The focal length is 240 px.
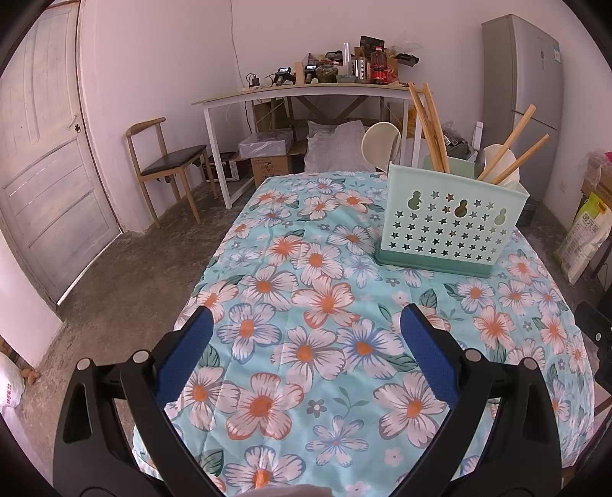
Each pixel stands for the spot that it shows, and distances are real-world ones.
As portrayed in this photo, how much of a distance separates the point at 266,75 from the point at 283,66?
0.670 feet

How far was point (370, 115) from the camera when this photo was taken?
71.87 inches

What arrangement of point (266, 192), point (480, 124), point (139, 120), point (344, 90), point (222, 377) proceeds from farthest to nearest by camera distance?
1. point (480, 124)
2. point (139, 120)
3. point (344, 90)
4. point (266, 192)
5. point (222, 377)

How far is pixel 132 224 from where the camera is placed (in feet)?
4.329

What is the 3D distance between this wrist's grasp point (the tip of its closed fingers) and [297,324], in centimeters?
11.4

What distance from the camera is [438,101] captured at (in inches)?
64.91

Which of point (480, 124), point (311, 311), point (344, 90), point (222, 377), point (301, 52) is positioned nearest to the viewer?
point (222, 377)

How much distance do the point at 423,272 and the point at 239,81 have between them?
104.94 inches

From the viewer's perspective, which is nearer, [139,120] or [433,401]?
[433,401]

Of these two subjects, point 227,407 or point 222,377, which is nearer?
point 227,407

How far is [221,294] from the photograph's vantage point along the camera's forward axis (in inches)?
10.21

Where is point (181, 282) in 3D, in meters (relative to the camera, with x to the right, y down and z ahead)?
(-0.598, 0.185, 0.987)

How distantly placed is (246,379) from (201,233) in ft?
4.102

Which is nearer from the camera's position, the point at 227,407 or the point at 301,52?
the point at 227,407

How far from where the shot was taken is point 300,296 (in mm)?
259

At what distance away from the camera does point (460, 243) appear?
0.258m

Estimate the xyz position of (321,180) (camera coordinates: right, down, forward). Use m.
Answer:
(0.028, -0.129, 0.473)

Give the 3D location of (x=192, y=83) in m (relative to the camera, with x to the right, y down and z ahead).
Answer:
(-0.970, -1.344, 1.460)

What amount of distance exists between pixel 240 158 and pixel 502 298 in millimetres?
1432

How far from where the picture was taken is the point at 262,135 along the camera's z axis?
4.635 ft

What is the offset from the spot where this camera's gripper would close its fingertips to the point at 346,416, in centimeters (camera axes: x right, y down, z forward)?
(3.3, 11.3, 2.7)

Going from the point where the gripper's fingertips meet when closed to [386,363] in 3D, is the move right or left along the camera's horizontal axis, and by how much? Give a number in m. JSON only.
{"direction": "right", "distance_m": 0.075}

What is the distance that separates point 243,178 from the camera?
1.853 metres

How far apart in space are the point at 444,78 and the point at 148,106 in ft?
8.106

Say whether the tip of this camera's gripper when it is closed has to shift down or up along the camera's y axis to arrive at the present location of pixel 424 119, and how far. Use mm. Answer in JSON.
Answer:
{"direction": "up", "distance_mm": 156}

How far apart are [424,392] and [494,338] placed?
116 millimetres

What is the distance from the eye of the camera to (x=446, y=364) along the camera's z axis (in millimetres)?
63
